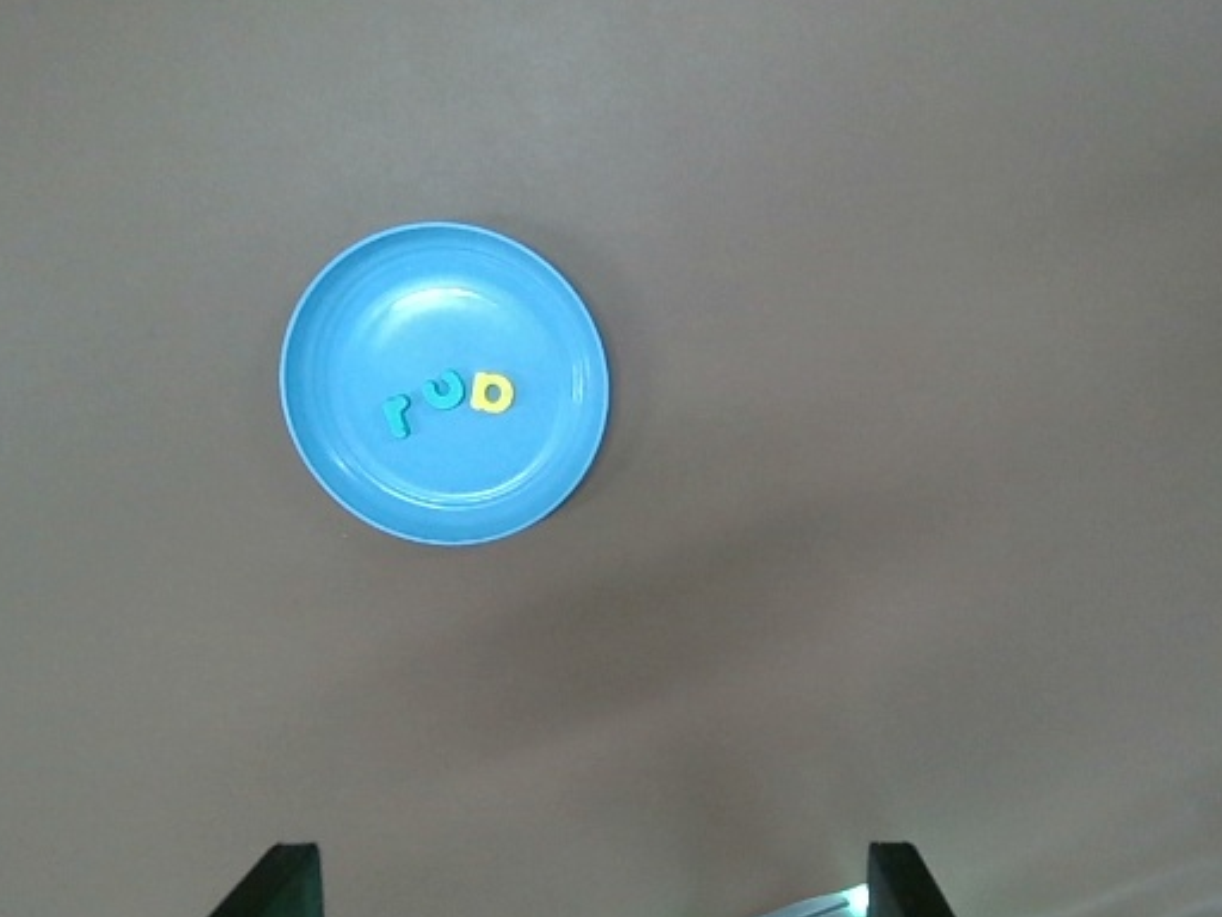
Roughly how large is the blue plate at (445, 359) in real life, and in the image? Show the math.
True size ≈ 19.8 cm
Opposite edges: (280, 383), (607, 383)
Apparent size = 607 - 280 = 327 px
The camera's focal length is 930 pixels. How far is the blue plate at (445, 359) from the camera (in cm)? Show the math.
Distance from the camera = focal length * true size / apparent size = 930 * 19.8 / 327 = 56.3 cm
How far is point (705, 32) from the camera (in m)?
0.54
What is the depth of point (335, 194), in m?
0.55
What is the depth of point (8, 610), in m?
0.60
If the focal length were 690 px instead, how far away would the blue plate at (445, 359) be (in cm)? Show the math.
Distance from the camera = focal length * true size / apparent size = 690 * 19.8 / 327 = 41.8 cm
